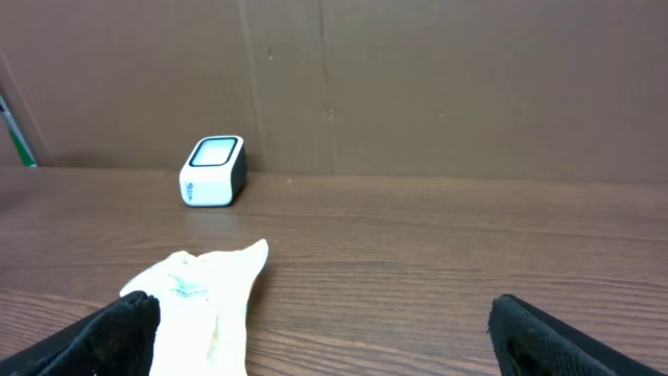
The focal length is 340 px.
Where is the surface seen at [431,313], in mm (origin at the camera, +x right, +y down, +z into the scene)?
(97, 123, 326)

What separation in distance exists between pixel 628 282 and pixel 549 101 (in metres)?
0.286

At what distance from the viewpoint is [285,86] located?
61.0 cm

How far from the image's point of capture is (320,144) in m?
0.640

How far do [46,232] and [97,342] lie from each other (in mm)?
613

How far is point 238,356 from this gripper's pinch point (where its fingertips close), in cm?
20.4

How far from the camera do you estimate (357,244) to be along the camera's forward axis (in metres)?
0.437

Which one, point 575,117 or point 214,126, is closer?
point 575,117

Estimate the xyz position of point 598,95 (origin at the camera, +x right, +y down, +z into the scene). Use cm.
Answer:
(39.4, -13.4, 49.4)

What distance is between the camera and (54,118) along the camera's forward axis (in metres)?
0.796

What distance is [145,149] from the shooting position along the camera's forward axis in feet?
2.492

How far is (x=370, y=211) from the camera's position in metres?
0.513

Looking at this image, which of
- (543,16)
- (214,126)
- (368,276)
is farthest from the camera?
(214,126)

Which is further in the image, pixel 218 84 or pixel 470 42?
pixel 218 84

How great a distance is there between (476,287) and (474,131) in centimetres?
29.9

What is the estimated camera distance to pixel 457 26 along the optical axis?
1.651 ft

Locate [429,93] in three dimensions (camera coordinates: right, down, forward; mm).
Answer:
(161, -152, 553)

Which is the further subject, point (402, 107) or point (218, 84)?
point (218, 84)

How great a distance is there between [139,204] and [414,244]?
0.482 metres

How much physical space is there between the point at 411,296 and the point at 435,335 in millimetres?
52

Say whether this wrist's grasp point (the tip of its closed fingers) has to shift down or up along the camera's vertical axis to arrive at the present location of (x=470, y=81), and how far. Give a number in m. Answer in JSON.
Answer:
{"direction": "up", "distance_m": 0.199}

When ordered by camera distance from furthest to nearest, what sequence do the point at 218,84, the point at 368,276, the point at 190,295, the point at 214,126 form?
the point at 214,126, the point at 218,84, the point at 368,276, the point at 190,295

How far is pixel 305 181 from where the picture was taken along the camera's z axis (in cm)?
63.4

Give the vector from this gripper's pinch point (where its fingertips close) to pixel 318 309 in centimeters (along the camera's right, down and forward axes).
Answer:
(-1.2, 9.0, 24.8)

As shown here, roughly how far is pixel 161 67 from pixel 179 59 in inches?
1.86

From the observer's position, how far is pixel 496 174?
58.0cm

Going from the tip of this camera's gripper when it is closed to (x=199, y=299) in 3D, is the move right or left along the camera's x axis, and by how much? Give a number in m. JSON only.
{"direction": "left", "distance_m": 0.127}
